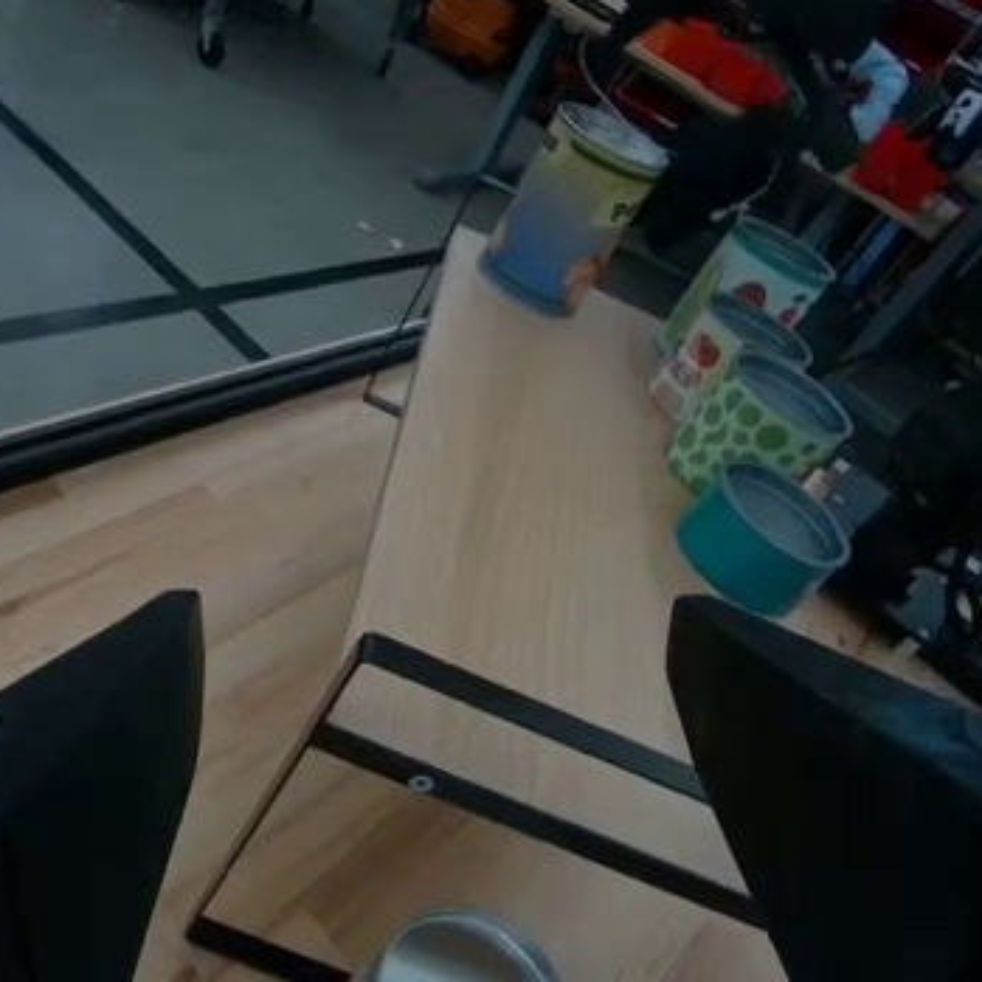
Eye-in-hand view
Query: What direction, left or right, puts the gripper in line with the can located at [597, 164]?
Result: Right.
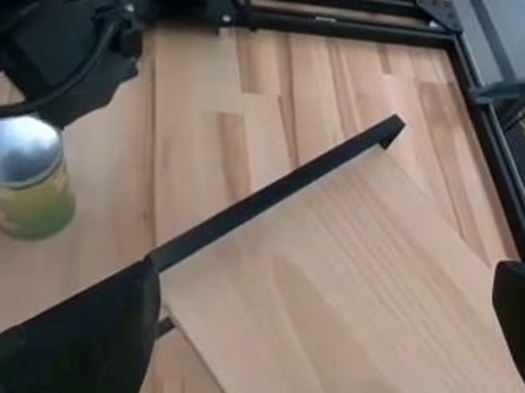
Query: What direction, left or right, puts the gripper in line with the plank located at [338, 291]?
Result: Right.
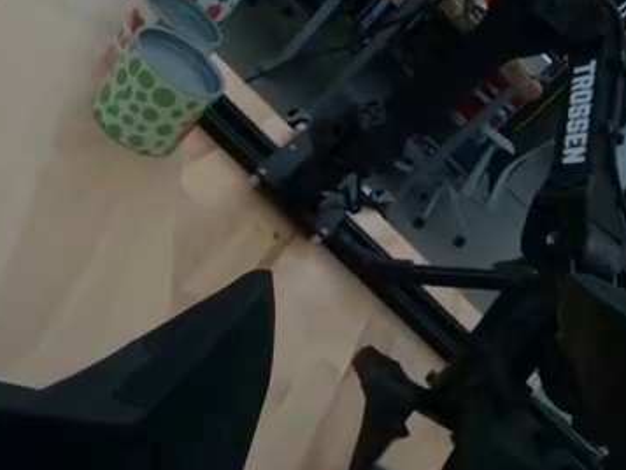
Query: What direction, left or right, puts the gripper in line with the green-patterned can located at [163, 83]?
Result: Left.
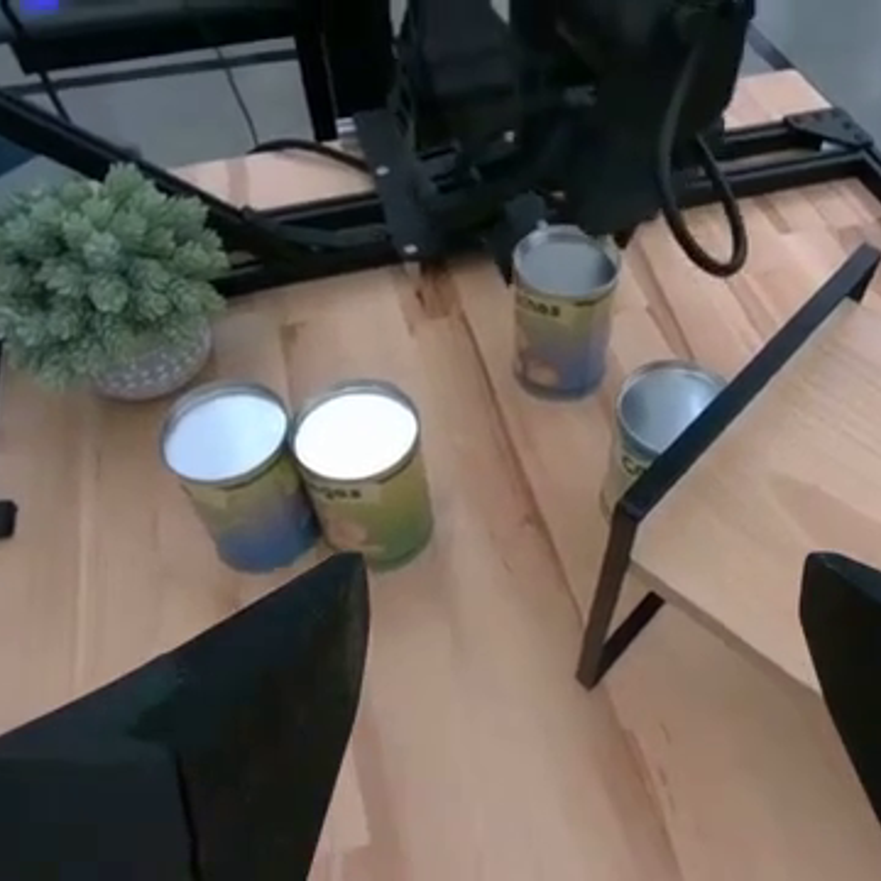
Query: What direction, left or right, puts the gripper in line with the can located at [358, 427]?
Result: Left.
